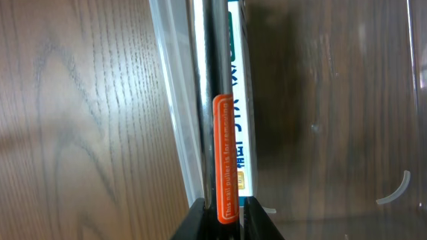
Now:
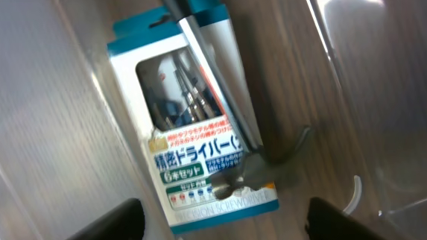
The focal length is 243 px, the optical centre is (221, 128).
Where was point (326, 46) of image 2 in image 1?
[412, 58]
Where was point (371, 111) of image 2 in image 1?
out of view
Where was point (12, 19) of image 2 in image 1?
out of view
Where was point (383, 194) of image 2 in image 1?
[426, 191]
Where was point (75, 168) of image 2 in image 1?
[175, 110]
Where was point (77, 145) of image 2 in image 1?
[182, 92]
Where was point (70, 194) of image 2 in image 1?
[164, 130]
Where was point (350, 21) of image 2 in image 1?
out of view
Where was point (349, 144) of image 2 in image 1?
[408, 142]
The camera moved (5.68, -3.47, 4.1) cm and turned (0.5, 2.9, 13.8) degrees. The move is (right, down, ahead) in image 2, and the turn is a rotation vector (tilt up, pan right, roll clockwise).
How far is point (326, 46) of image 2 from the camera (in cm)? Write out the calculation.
Match in image 1: (412, 58)
Lens distortion: small
With the camera's turn undone = (412, 58) rotated by (-0.5, -2.9, -13.8) degrees = (372, 22)
Shift in x = 372 - 326 = 46 px
Pixels from centre = 372 - 221 = 151 px
Depth = (focal length * move right - pixels from centre * move ahead) / shift = (243 * 5.68 - 151 * 4.1) / 46 = (1380.24 - 619.1) / 46 = 761.14 / 46 = 16.5 cm
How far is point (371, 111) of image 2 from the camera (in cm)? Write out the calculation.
Match in image 1: out of view, so can't triangulate
Depth by eye ≈ 16.8 cm
